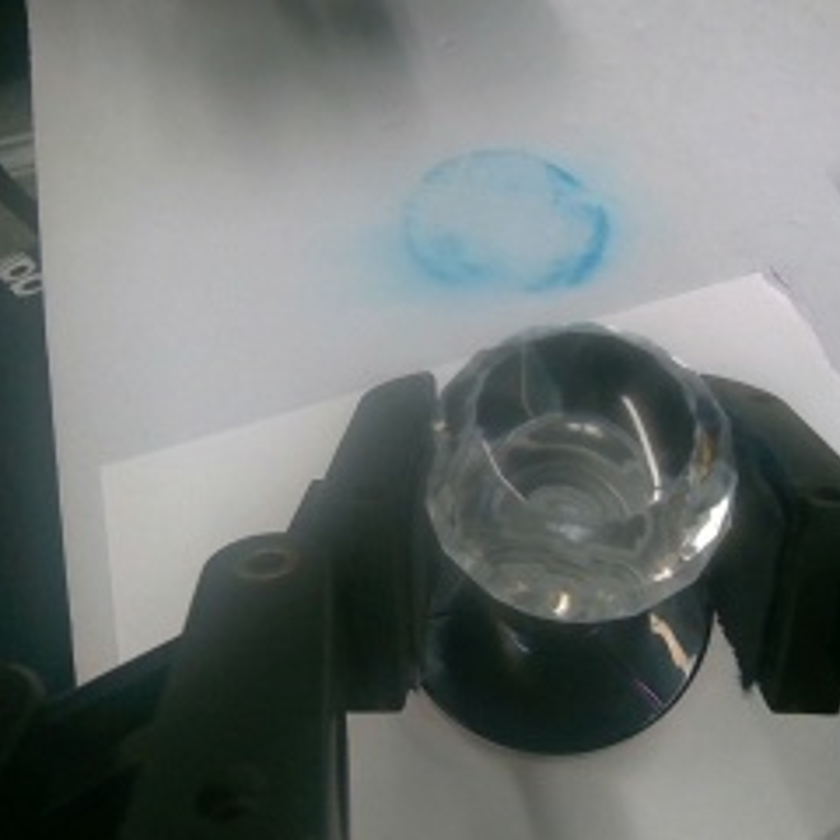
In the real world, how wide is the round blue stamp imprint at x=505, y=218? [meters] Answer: 0.048 meters
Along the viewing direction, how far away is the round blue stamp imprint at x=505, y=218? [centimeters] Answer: 18.2 centimeters
